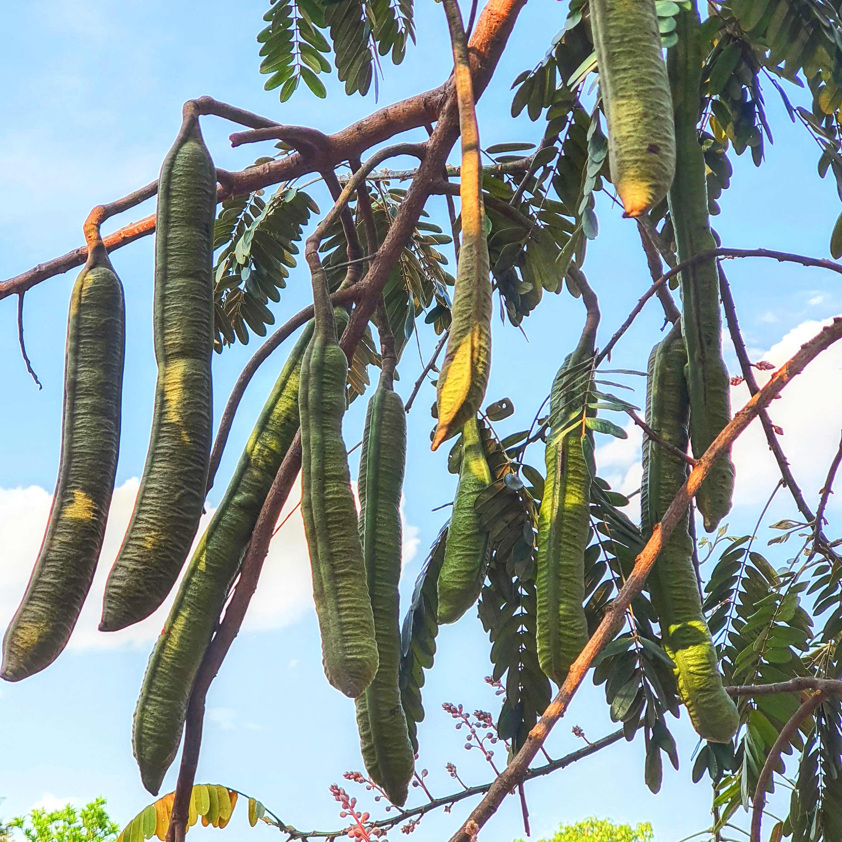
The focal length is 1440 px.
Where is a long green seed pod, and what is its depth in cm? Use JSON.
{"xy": [698, 274], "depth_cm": 122.4}
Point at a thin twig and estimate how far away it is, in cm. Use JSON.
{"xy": [755, 390], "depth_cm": 138.4}
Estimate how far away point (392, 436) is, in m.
1.259
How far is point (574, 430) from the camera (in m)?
1.300
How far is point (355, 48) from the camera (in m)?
1.981
